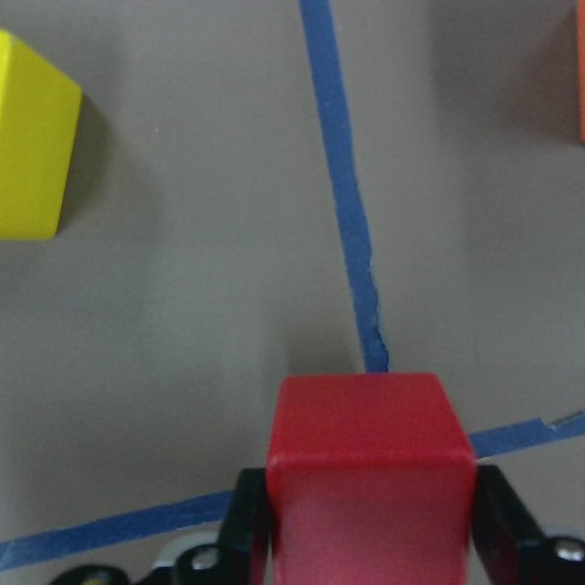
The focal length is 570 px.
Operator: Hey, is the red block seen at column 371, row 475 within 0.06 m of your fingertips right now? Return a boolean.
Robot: true
